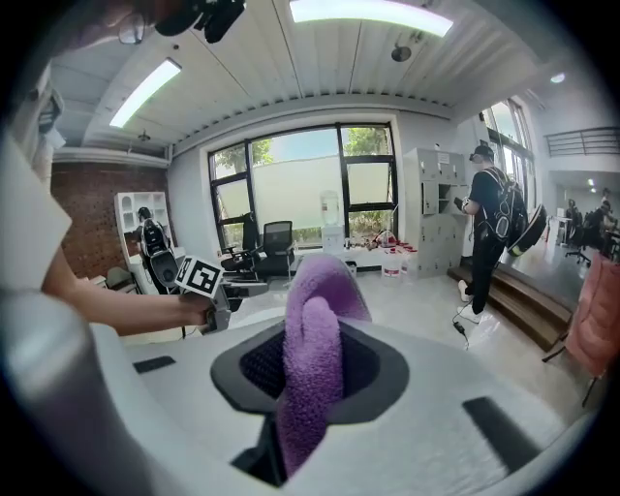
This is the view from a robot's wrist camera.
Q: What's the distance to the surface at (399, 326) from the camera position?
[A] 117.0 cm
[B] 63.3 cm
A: A
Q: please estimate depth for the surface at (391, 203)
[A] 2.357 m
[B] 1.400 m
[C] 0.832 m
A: A
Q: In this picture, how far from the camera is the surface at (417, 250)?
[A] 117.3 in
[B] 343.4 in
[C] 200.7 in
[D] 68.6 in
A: D
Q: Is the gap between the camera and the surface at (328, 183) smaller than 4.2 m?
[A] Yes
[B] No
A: A
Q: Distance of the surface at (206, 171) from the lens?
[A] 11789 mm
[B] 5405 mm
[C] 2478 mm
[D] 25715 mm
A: C
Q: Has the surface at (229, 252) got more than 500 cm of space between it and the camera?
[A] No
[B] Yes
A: A
